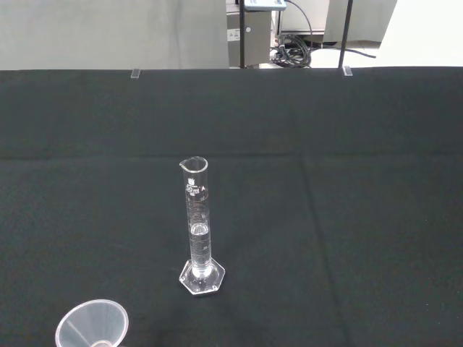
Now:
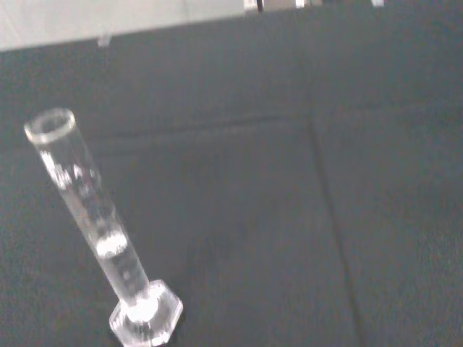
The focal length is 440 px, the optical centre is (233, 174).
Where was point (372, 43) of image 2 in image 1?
[342, 104]
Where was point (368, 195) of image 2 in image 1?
[338, 213]
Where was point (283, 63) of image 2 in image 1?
[279, 111]
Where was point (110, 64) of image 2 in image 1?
[144, 94]
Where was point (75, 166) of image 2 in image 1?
[203, 186]
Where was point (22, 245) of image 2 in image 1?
[104, 227]
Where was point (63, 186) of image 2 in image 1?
[193, 195]
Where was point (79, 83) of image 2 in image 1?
[121, 107]
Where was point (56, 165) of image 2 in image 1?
[194, 185]
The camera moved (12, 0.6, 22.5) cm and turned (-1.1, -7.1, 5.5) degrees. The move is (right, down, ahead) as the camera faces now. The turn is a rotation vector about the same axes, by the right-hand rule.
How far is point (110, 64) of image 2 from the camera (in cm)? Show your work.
Match in image 1: (144, 94)
Lens distortion: small
Without the rotation = (144, 94) rotated by (1.1, 7.1, -5.5) degrees = (192, 93)
Parallax in x = 192 − 110 = 82 px
Pixels from centre = 192 − 233 = -41 px
Depth = (focal length × move right − pixels from centre × move ahead) ÷ parallax = (440 × 12 − (-41) × 22.5) ÷ 82 = (5280 − (-922.5)) ÷ 82 = 6202.5 ÷ 82 = 75.6 cm
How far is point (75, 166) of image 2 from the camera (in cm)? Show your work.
Match in image 1: (203, 186)
Lens distortion: small
Without the rotation = (203, 186) rotated by (1.1, 7.1, -5.5) degrees = (258, 178)
Parallax in x = 258 − 75 = 183 px
Pixels from centre = 258 − 233 = 25 px
Depth = (focal length × move right − pixels from centre × move ahead) ÷ parallax = (440 × 12 − 25 × 22.5) ÷ 183 = (5280 − 562.5) ÷ 183 = 4717.5 ÷ 183 = 25.8 cm
